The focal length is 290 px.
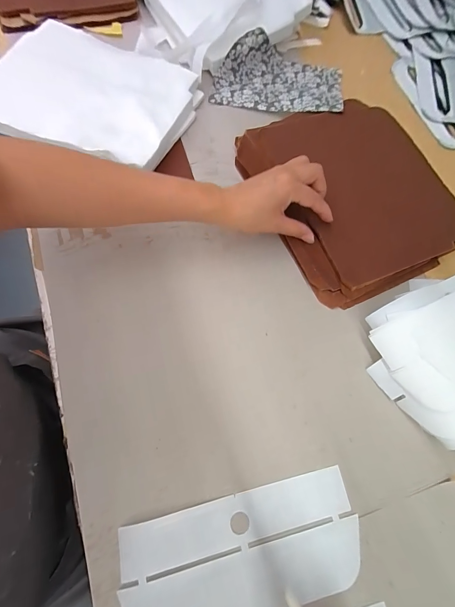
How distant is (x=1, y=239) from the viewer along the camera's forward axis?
0.377m

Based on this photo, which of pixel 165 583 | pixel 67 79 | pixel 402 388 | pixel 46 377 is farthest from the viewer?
pixel 67 79

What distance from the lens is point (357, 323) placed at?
1.155 feet

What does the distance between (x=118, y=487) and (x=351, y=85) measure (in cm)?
63.7

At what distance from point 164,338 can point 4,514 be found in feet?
0.627

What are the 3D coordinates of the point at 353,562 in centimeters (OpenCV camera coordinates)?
(11.9, 24.3, 26.4)

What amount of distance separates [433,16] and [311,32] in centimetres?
21.8

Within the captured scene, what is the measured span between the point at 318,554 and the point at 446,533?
0.429ft

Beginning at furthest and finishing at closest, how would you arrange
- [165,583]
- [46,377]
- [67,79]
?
[67,79] → [46,377] → [165,583]

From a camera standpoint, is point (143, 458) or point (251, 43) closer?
point (143, 458)

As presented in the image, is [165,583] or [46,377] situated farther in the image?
[46,377]

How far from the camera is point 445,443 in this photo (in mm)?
283

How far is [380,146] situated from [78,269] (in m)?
0.430

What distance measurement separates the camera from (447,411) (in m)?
0.278

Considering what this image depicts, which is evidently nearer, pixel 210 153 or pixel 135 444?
pixel 135 444

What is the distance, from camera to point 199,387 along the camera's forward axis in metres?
0.322

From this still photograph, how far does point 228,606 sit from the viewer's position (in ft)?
0.812

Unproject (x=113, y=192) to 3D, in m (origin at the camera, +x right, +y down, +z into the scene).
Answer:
(-0.108, -0.105, 0.282)

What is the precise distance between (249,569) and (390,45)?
30.77 inches

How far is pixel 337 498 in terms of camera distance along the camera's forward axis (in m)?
0.284

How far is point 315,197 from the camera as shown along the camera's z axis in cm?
32.4

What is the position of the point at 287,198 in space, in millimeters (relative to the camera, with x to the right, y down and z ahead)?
(65, -112, 313)

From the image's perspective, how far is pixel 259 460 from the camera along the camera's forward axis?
293 millimetres
